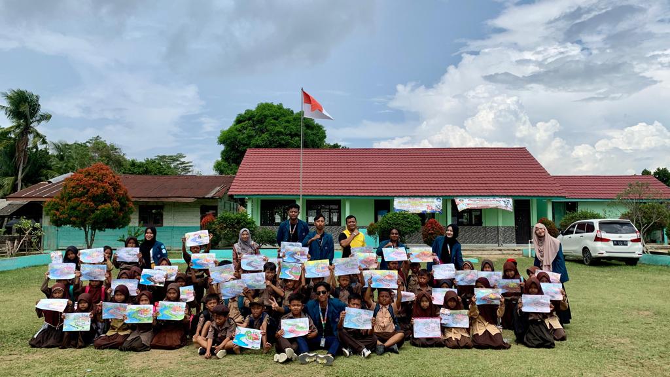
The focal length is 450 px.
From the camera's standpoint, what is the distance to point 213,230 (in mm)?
16891

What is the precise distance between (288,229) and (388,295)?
6.61 ft

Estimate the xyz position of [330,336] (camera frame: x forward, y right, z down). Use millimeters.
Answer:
(5566, -52, 1817)

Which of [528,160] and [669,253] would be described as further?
[528,160]

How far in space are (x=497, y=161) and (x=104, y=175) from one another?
56.9 ft

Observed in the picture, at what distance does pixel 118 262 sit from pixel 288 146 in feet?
72.4

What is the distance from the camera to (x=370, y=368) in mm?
4832

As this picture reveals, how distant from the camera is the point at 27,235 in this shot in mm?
16469

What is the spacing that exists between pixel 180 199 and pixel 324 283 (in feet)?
50.0

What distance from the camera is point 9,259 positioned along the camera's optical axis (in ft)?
43.7

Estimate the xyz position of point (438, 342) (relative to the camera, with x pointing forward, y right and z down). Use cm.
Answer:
(564, 129, 192)

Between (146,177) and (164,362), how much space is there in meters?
19.8

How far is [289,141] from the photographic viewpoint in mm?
28734

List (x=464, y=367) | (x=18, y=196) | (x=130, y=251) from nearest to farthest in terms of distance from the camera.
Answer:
(x=464, y=367) < (x=130, y=251) < (x=18, y=196)

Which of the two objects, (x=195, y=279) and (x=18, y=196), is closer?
(x=195, y=279)

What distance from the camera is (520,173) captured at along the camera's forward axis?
21188 mm

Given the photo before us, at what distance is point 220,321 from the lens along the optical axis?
5.55 metres

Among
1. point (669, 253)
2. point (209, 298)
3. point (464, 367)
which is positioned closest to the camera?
point (464, 367)

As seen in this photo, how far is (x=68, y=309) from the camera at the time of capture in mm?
5809

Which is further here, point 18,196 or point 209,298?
point 18,196

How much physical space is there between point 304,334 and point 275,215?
49.5 ft

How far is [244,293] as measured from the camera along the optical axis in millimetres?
5852

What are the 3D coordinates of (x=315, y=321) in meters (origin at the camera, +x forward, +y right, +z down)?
(5.62, -0.24, 1.65)
